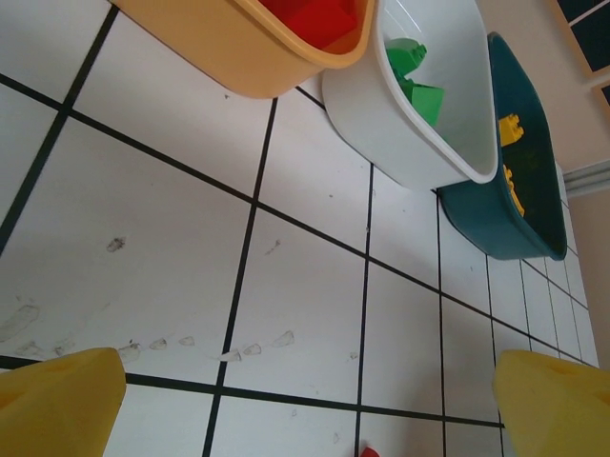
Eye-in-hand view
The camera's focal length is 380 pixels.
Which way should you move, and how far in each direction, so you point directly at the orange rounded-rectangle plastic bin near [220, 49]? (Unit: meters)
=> Left: 0.044 meters, then up: 0.070 meters
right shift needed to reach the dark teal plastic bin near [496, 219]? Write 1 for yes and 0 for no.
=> 1
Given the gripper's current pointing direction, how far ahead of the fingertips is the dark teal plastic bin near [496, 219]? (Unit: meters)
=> Around 0.238 meters
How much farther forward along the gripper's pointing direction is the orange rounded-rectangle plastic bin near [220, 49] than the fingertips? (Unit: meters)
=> Around 0.139 meters
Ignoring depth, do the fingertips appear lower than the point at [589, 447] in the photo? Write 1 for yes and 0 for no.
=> 0
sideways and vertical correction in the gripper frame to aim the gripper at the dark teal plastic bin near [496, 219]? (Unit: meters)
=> Right: 0.170 meters, then down: 0.068 meters
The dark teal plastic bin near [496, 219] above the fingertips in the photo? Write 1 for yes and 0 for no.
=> 1
